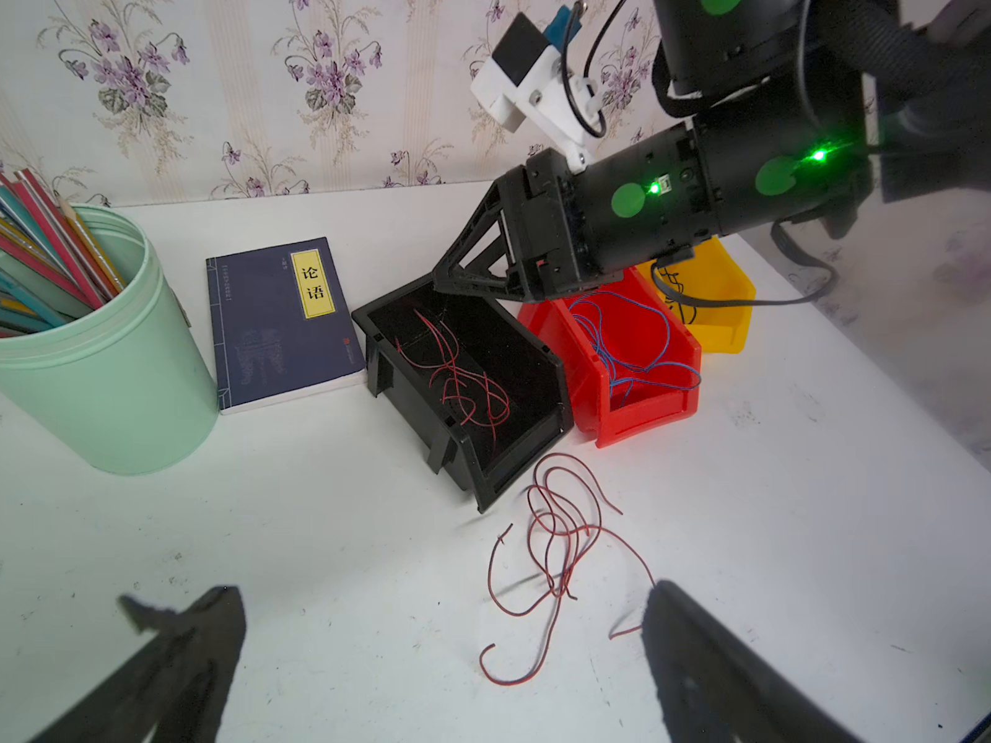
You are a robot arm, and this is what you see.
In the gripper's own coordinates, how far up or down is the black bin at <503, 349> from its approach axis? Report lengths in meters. 0.076m down
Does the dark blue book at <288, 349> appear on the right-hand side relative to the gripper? no
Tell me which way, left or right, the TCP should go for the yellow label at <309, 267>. left
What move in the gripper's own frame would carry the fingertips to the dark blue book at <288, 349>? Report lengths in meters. 0.148m to the left / 0.078m down / 0.300m forward
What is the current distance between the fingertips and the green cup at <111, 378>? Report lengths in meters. 0.251m
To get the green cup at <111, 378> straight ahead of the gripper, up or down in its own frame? down
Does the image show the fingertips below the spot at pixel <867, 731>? no
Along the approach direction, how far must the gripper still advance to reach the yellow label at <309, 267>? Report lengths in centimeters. 39.6cm
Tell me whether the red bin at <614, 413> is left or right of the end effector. right
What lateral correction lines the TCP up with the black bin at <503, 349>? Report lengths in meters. 0.056m to the right
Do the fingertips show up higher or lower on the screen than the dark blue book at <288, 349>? lower
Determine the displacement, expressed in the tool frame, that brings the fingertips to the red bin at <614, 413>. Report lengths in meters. 0.153m to the right / 0.116m down / 0.252m forward
